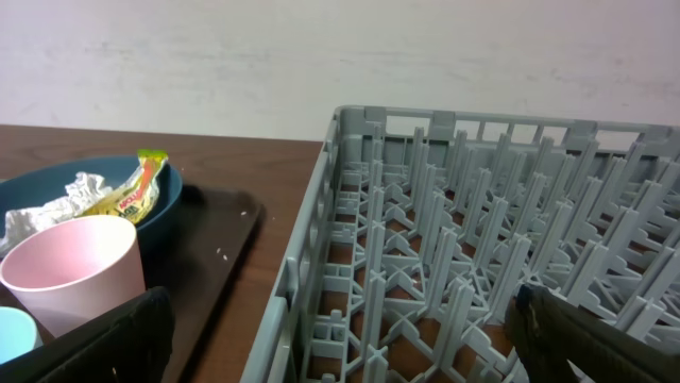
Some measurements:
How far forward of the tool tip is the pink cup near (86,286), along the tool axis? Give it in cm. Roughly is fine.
9 centimetres

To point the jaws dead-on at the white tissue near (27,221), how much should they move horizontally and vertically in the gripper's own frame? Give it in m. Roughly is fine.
left by 0.30 metres and down by 0.09 metres

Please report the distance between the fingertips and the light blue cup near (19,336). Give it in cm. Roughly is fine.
19 centimetres

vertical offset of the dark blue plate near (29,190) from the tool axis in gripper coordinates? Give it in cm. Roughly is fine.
down by 9 centimetres

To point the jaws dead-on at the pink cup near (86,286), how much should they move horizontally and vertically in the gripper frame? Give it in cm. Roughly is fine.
left by 15 centimetres and down by 7 centimetres

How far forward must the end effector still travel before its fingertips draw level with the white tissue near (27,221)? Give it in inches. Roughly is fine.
8 inches

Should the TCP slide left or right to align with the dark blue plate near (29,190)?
left

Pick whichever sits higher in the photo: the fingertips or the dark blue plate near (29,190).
the dark blue plate near (29,190)

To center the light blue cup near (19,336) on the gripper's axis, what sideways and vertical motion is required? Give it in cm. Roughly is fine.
left by 17 centimetres and down by 7 centimetres

